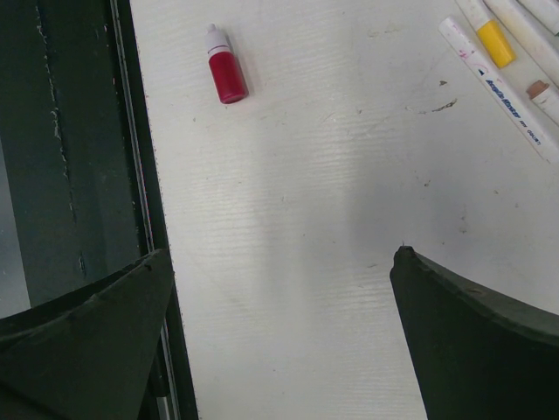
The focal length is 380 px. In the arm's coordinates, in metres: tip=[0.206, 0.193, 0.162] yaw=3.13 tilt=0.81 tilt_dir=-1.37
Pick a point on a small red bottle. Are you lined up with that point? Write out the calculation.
Small red bottle: at (223, 63)
Spot straight below the gripper: (324, 218)
Error right in the image ≈ -0.073 m
Error up in the image ≈ 0.116 m
Image right, in the arm's axes = (cos(yaw), sin(yaw)) = (cos(3.13), sin(3.13)) = (-1.000, 0.012)
Image up, in the arm's axes = (-sin(yaw), cos(yaw)) = (-0.012, -1.000)
Move = error right · image right + error up · image up = -0.073 · (-1.000, 0.012) + 0.116 · (-0.012, -1.000) = (0.072, -0.117) m
Target = tip + move = (0.206, 0.193) + (0.072, -0.117) = (0.278, 0.076) m
Distance to move = √(0.072² + (-0.117)²) = 0.137 m
Lined up (within 0.02 m)? 0.137 ≥ 0.02, so no
